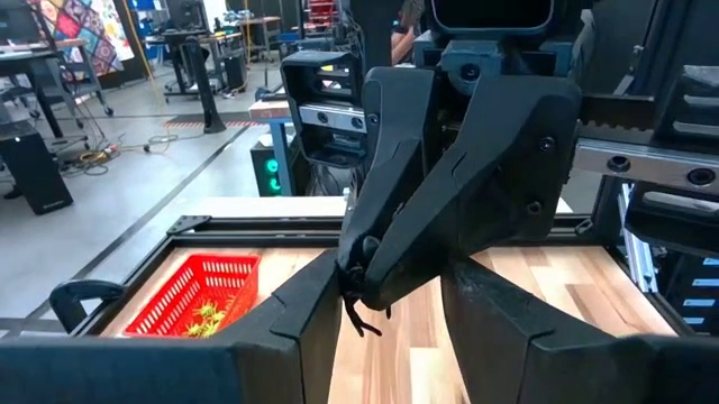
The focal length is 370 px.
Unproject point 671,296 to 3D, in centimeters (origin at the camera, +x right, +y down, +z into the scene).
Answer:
(51.9, 15.4, 60.3)

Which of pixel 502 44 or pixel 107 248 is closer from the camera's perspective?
pixel 502 44

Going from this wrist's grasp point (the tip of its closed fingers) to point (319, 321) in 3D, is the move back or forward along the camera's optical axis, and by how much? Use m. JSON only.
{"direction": "back", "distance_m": 0.040}

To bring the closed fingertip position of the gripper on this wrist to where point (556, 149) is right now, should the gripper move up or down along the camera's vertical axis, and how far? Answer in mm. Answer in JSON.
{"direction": "up", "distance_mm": 36}

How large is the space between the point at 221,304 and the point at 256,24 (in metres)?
5.837

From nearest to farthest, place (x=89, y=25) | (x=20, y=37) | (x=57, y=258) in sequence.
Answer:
(x=57, y=258)
(x=20, y=37)
(x=89, y=25)

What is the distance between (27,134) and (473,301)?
3388mm

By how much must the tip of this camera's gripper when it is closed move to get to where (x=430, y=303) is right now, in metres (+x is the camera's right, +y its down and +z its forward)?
(0.084, 0.115, 0.387)

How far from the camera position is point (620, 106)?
0.114 metres

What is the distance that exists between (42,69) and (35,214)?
1721mm

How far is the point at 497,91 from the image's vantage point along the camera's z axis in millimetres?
109

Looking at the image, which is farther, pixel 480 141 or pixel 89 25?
pixel 89 25

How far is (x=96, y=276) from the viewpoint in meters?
1.970

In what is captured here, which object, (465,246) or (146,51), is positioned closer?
(465,246)

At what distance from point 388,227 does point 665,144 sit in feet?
0.299

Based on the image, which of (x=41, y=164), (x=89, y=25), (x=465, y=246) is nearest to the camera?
(x=465, y=246)

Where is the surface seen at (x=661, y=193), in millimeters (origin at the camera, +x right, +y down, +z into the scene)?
(103, -4, 123)

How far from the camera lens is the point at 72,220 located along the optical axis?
2.555 metres

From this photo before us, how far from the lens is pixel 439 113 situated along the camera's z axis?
0.136 metres

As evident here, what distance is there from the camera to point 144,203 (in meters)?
2.729

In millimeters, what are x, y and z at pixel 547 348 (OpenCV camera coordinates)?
(29, 22, 57)

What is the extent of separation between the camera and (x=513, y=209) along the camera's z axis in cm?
12.6

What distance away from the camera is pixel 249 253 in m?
0.623

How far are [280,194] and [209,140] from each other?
2.196 meters

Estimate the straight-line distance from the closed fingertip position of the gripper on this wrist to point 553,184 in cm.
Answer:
5.7

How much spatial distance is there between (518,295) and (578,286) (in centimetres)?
51.9

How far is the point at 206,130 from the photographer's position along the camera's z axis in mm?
4204
